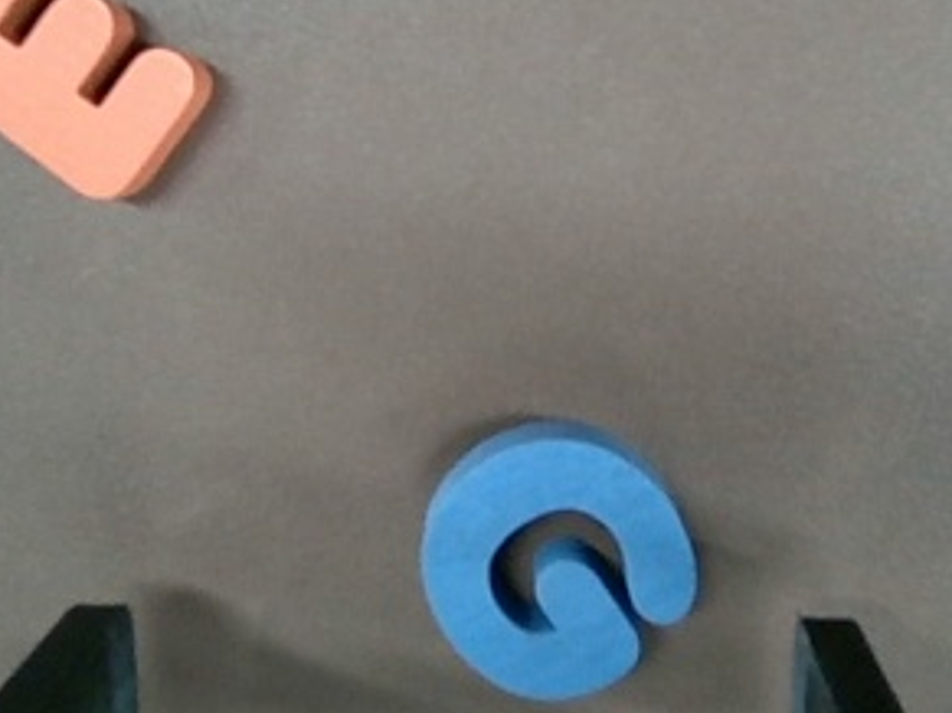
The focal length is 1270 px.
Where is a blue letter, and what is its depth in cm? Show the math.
Pixel: (561, 554)
Opposite edges: (455, 651), (645, 471)
Size in the image = √((645 - 455)² + (651 - 471)²) = 262 px
Actual size ≈ 3.2 cm
Depth = focal length · actual size / size in the image = 1270 · 3.2 / 262 = 15.5 cm
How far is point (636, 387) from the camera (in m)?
0.157
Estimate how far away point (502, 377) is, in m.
0.157
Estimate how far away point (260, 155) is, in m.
0.154
